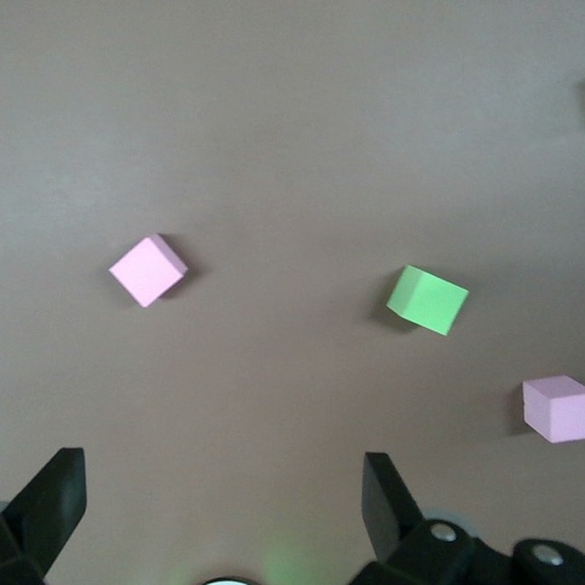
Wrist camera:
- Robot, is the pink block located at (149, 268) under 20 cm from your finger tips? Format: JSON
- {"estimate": false}
